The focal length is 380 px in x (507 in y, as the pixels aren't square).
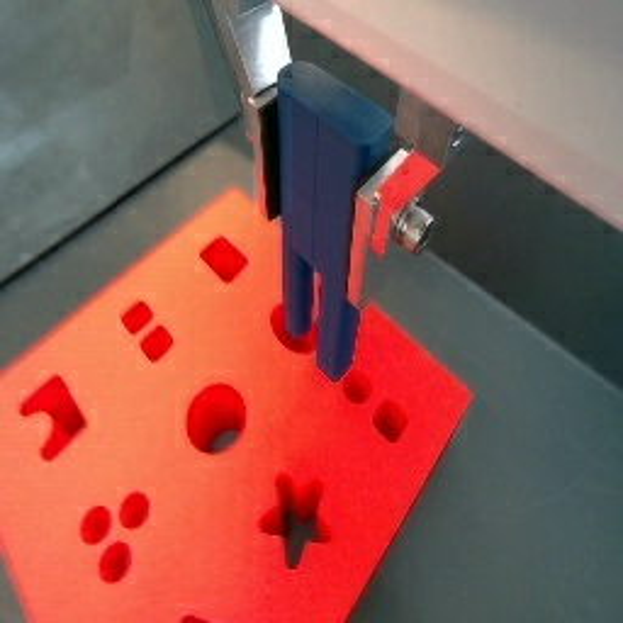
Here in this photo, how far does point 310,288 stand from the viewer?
7.00 inches

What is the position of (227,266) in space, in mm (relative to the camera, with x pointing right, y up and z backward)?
(-62, 27, -309)

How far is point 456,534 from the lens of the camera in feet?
0.802

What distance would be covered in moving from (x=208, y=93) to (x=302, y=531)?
0.384 metres

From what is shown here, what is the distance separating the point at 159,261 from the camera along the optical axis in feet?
0.954

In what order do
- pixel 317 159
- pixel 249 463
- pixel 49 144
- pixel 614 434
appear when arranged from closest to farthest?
pixel 317 159 → pixel 249 463 → pixel 614 434 → pixel 49 144

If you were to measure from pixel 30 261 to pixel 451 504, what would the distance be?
39.4 cm

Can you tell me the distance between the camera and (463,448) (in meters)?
0.271

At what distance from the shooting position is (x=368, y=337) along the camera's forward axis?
257 millimetres

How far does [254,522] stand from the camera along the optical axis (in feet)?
0.661

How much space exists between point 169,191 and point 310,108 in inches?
12.89

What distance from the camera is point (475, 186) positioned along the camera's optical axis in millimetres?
308

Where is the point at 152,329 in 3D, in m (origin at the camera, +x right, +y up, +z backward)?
(-0.105, -0.009, -0.261)

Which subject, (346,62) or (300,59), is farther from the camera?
(300,59)

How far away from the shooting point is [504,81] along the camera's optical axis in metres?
0.065

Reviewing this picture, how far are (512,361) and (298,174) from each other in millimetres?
249

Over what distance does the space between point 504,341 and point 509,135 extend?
0.281m

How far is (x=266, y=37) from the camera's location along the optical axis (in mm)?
125

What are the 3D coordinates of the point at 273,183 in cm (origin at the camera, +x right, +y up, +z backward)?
(-1.2, 3.8, -15.0)

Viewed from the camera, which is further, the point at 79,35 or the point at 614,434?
the point at 79,35

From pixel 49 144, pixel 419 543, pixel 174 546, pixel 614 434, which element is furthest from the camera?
pixel 49 144

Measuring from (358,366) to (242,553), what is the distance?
108 mm

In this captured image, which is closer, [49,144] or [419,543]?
[419,543]
